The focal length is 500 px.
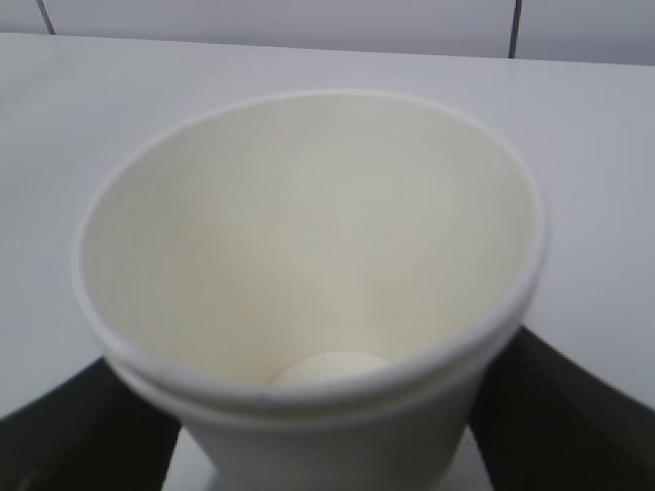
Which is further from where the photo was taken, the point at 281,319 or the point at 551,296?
the point at 551,296

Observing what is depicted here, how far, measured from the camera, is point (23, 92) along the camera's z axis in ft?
1.189

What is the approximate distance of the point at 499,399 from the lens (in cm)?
9.6

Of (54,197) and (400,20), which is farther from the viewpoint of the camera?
(400,20)

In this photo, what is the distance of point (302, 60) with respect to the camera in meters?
0.360

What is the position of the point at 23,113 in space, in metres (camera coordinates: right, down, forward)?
(-0.202, -0.075, 0.334)

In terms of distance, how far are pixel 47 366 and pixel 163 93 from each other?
0.710 ft

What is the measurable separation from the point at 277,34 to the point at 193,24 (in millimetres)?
75

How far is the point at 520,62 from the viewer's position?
32.1 cm

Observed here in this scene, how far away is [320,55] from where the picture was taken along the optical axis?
36.4 cm

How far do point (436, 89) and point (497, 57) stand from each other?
75 millimetres

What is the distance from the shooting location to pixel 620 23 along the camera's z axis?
311 mm

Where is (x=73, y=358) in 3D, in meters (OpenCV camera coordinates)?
(-0.088, 0.045, 0.173)

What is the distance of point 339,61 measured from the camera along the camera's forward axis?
13.87 inches

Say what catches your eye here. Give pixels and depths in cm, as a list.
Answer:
- paper cup (308, 277): 13.8 cm

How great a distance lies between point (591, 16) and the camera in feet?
1.033

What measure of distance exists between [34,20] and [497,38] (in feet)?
1.372

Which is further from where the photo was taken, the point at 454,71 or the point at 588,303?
the point at 454,71
